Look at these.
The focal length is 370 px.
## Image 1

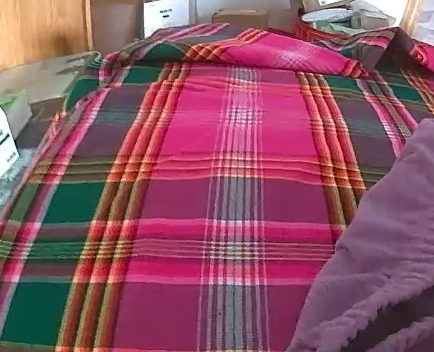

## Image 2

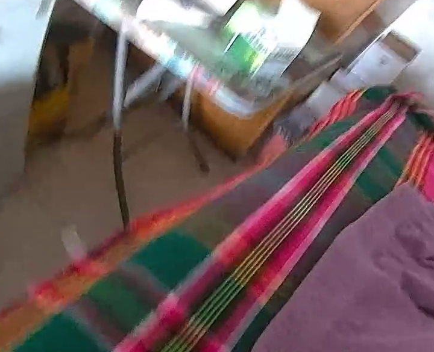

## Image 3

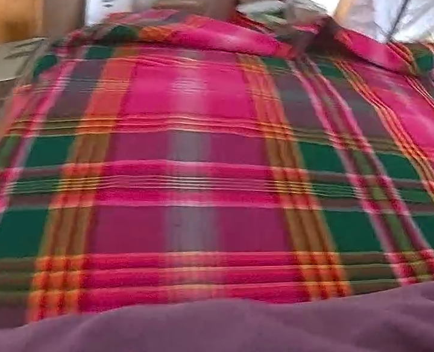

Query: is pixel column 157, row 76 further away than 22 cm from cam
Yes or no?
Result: Yes.
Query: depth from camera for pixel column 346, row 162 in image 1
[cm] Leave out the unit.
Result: 25.6
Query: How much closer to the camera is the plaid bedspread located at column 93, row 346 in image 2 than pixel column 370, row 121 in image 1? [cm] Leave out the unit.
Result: 17.1
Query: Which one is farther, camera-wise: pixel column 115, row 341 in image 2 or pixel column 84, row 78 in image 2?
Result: pixel column 84, row 78 in image 2
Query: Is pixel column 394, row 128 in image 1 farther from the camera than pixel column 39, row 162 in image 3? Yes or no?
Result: Yes.
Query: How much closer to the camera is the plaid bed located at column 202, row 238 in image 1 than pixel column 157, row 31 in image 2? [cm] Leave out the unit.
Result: 36.6
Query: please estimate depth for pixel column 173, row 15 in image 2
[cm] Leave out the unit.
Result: 61.3
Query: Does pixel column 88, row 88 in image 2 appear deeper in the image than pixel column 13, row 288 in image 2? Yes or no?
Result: Yes.
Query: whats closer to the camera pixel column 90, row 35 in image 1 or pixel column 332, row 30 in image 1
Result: pixel column 90, row 35 in image 1
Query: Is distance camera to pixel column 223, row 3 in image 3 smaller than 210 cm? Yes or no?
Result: Yes.
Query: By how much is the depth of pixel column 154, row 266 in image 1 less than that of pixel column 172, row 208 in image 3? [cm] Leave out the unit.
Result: 3.6
